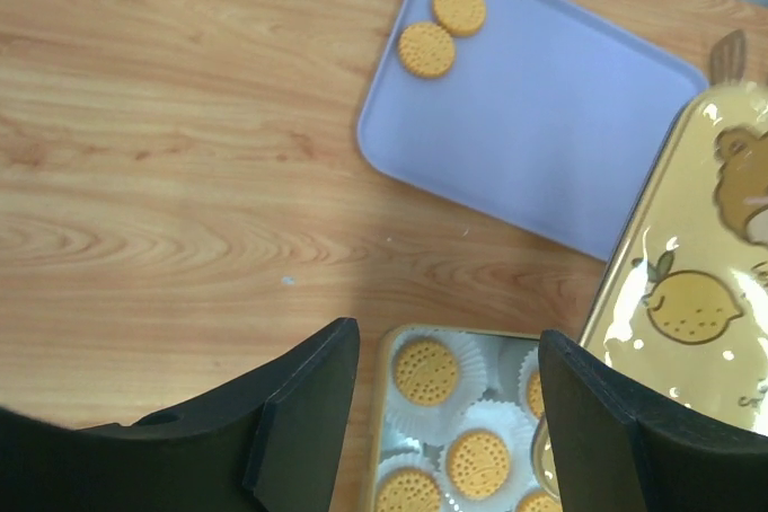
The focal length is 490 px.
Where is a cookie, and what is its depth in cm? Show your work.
Pixel: (425, 44)
Edges: (398, 49), (455, 49)
Apparent size = 455 − 398 = 57 px
Physical size ≈ 4.8 cm
Distance = focal length × physical size ÷ apparent size = 490 × 4.8 ÷ 57 = 41.3 cm
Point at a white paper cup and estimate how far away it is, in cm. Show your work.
Pixel: (425, 423)
Edges: (432, 445), (440, 331)
Apparent size = √((440 − 432)² + (445 − 331)²) = 114 px
Physical size ≈ 8.3 cm
Distance = focal length × physical size ÷ apparent size = 490 × 8.3 ÷ 114 = 35.7 cm
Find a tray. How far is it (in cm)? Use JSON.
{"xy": [526, 135], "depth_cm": 42.7}
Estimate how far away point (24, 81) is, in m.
0.333
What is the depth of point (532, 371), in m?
0.375
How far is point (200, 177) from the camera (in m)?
0.356
